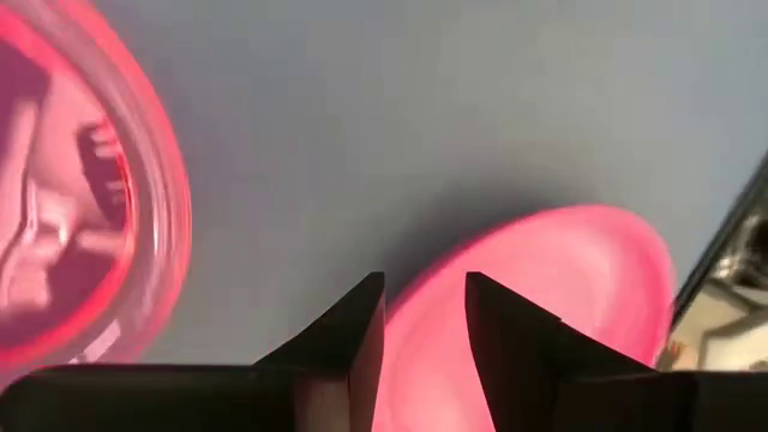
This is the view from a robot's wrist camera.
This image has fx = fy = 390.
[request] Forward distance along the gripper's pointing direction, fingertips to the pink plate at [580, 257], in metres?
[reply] About 0.090 metres
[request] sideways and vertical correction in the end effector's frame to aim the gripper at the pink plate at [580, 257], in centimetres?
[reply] Right 9.2 centimetres; down 3.3 centimetres
